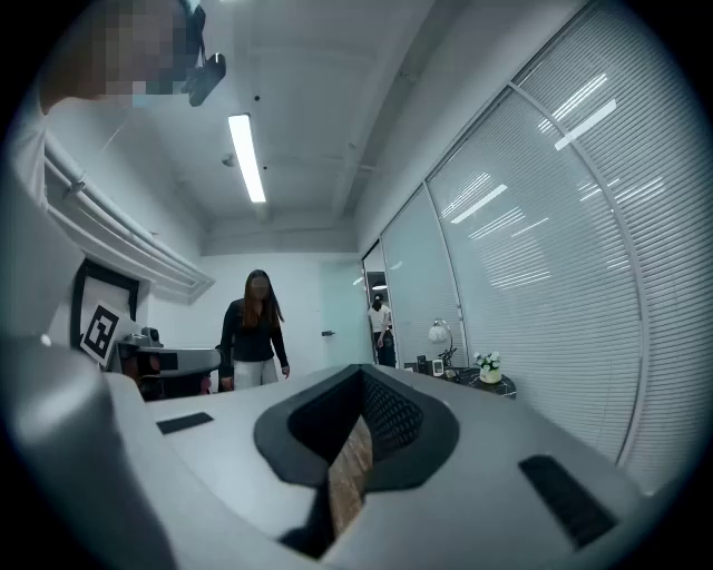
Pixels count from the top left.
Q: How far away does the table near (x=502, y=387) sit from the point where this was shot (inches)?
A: Depth: 24.9 in.
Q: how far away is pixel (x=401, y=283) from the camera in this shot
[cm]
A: It's 198.6 cm away.
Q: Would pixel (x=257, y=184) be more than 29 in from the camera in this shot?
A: yes
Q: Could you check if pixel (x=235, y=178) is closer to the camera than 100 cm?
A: no
